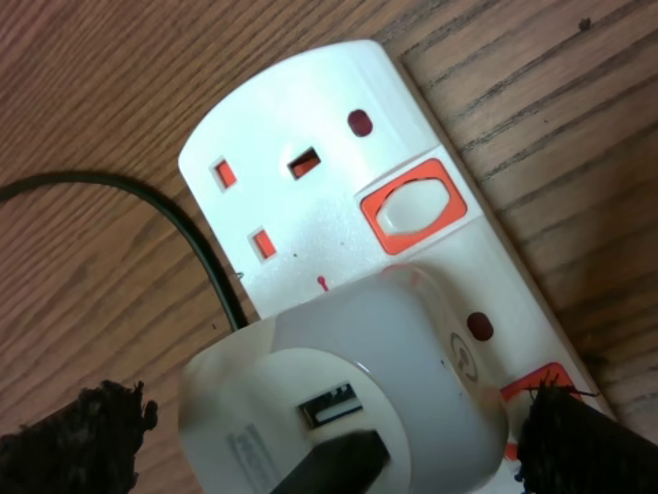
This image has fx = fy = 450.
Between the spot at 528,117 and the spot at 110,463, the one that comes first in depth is the spot at 110,463.
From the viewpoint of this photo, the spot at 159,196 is 167 mm away.
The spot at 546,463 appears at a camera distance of 87 mm.
